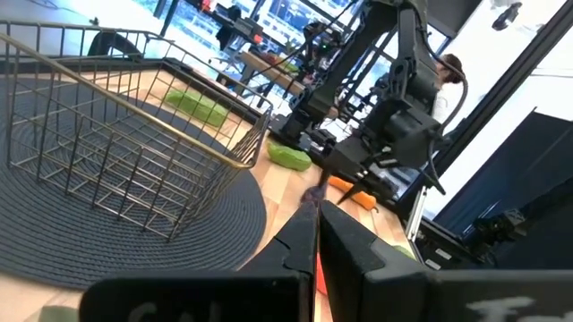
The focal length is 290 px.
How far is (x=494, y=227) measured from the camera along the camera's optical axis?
0.776m

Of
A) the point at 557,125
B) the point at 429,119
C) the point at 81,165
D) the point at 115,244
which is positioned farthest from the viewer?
the point at 557,125

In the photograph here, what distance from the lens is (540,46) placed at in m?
0.629

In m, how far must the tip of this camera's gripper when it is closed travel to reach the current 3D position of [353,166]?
0.339

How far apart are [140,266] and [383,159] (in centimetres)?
34.4

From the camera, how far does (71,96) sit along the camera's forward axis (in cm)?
41.0

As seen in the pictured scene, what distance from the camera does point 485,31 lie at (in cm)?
323.4

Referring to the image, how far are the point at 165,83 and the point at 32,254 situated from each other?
20.45 inches

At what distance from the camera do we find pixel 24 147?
11.46 inches

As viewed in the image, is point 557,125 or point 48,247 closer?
point 48,247

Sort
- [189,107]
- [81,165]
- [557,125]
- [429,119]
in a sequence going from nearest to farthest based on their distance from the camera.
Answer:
1. [81,165]
2. [429,119]
3. [189,107]
4. [557,125]

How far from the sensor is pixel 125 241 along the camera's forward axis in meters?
0.267

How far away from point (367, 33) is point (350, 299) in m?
0.651

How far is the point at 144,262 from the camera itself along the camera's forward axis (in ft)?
0.848

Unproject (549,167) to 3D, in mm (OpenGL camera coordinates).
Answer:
(2176, -31, -2400)

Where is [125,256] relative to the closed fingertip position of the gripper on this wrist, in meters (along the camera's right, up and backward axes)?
(-0.154, -0.063, -0.144)

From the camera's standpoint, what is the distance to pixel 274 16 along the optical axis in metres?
3.250

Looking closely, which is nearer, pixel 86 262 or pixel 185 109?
pixel 86 262

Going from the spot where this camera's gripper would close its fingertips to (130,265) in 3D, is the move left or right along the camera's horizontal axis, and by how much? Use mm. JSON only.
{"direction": "left", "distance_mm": 148}

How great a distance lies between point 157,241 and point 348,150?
292 millimetres

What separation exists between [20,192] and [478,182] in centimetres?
358.4

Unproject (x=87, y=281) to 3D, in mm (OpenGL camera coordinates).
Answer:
(-154, -90, -219)

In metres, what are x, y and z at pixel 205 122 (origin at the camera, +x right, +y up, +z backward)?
(-0.169, 0.083, -0.585)

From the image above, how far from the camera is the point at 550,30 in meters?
0.620

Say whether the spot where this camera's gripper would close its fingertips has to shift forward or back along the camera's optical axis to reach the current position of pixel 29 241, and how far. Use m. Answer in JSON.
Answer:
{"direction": "forward", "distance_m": 0.111}

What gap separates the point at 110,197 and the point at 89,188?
0.021 meters

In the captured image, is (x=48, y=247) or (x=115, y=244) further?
(x=115, y=244)
